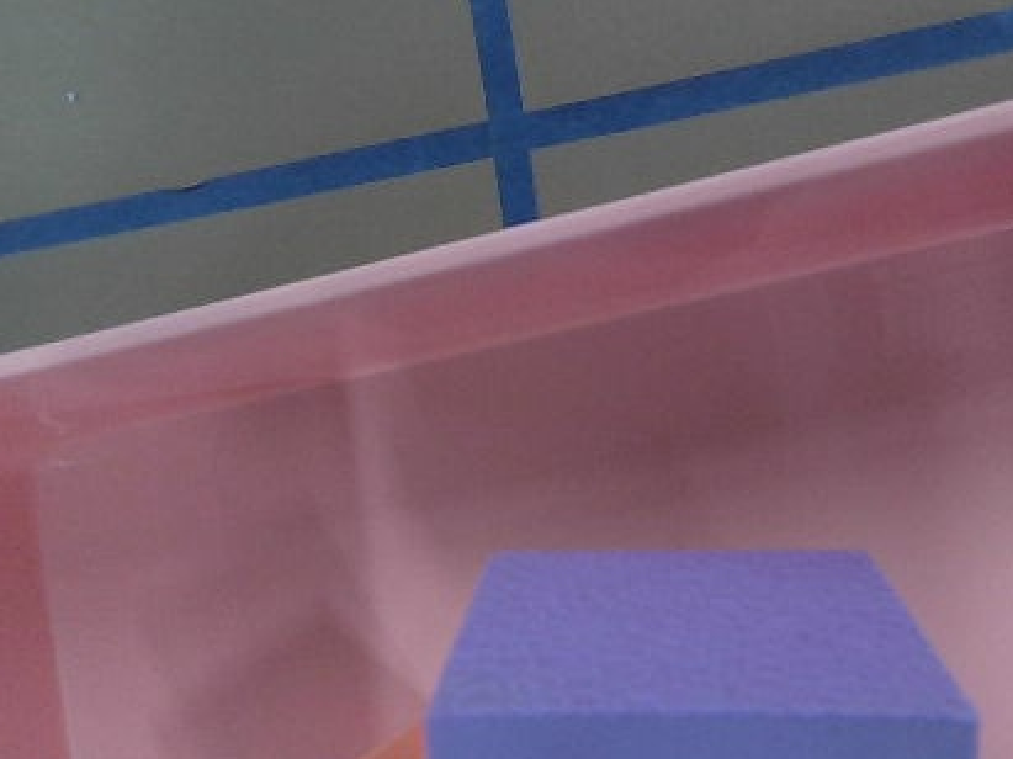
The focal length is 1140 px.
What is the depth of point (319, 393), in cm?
30.2
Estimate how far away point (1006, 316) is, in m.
0.262
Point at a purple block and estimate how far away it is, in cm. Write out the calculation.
Pixel: (644, 706)
Edge pixels: (432, 708), (972, 708)
Size in pixels = 972 − 432 = 540 px
Real size ≈ 4.9 cm
Distance from the camera = focal length × real size ÷ size in pixels = 1140 × 4.9 ÷ 540 = 10.3 cm
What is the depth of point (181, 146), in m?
0.319
